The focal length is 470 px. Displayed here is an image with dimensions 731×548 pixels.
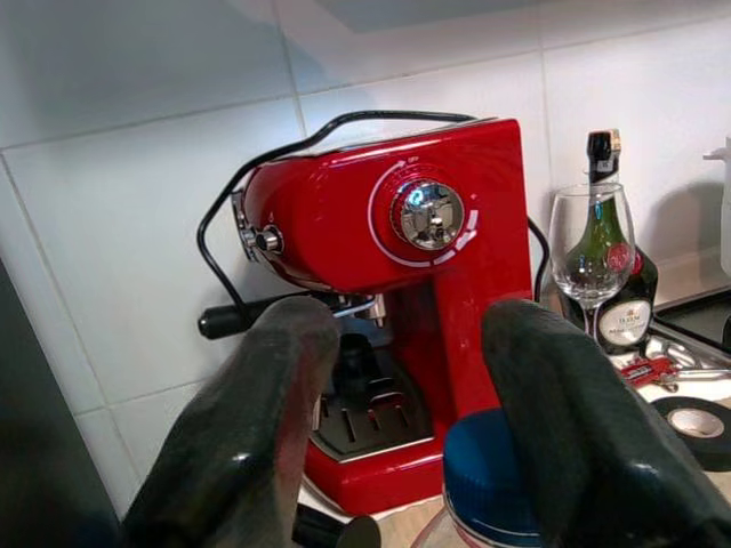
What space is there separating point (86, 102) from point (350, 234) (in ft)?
1.065

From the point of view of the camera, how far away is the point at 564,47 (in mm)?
535

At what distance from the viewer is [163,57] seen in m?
0.448

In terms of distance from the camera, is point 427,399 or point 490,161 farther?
point 427,399

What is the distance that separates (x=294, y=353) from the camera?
73 millimetres

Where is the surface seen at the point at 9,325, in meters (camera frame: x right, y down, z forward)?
(-0.363, 0.049, 0.463)

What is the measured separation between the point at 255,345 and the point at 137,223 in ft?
1.551

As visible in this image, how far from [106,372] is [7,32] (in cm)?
34.7

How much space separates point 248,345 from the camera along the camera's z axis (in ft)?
0.244

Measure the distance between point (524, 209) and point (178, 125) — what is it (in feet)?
1.149

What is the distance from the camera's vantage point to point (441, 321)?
36.2 centimetres

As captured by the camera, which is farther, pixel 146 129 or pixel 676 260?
pixel 676 260

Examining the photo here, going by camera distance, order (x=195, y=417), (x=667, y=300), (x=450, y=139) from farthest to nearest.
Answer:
(x=667, y=300) > (x=450, y=139) > (x=195, y=417)

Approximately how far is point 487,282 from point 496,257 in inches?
0.79

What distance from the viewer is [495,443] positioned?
0.089 meters

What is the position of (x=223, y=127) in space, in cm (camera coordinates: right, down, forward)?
(-15.3, -15.5, 47.8)

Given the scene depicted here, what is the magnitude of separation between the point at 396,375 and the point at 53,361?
375 millimetres

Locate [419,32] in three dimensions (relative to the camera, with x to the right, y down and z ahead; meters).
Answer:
(0.053, -0.263, 0.495)

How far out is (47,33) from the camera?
0.422 meters

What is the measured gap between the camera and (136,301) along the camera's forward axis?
506 mm

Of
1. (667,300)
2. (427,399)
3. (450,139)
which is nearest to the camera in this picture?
(450,139)

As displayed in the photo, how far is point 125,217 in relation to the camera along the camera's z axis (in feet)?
1.574

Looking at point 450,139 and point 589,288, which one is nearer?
point 450,139
